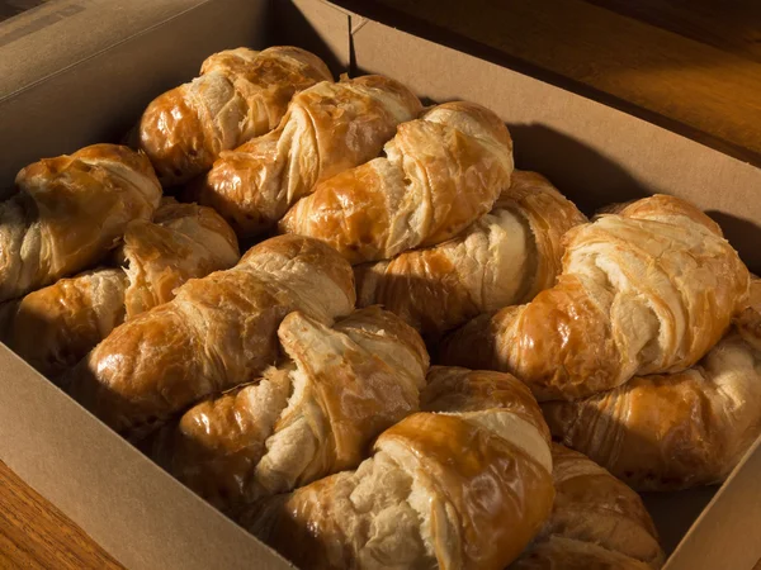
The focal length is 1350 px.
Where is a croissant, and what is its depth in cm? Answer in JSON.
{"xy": [617, 304], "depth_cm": 55.6}
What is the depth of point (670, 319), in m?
0.550
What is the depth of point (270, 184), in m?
0.639
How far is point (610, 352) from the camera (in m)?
0.554
